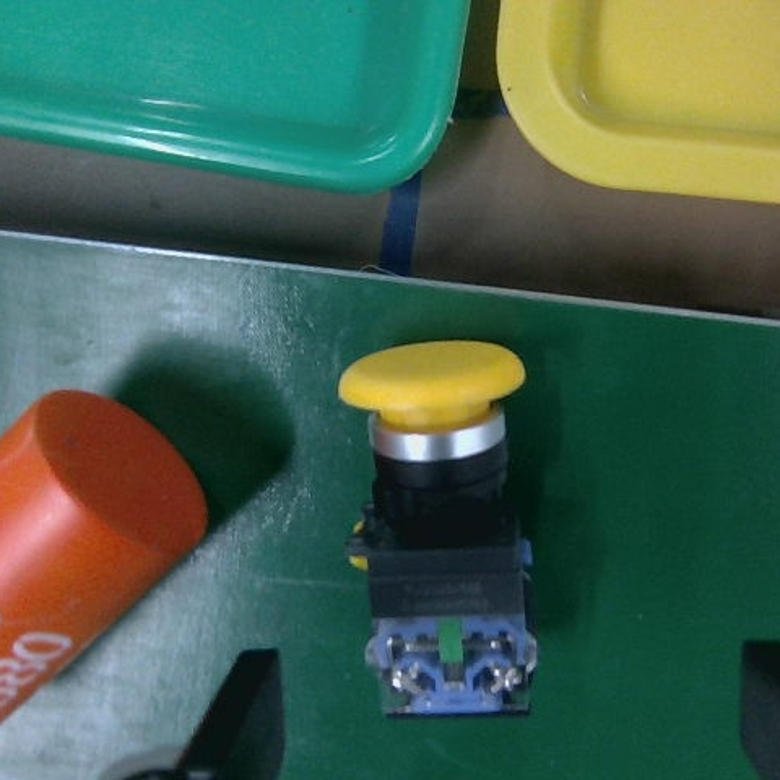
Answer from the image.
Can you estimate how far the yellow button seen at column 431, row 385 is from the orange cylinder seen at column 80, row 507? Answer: 7.3 cm.
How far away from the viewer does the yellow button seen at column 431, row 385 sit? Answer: 15.1 cm.
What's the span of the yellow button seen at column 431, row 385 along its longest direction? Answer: 3.7 cm.
